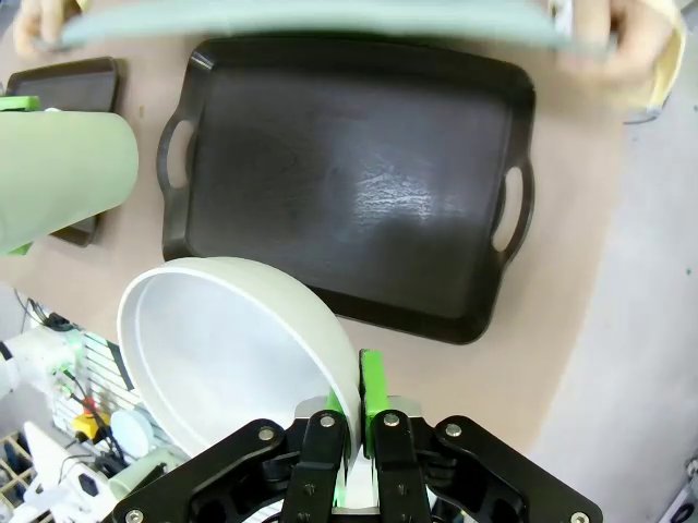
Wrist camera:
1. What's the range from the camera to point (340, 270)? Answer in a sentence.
It's roughly 0.43 meters from the lens.
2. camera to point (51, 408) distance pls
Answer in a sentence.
The camera is 0.86 meters from point (51, 408).
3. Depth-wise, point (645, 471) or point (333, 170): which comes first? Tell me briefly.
Point (333, 170), by the look of it.
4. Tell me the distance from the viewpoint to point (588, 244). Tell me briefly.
Looks like 0.37 meters.
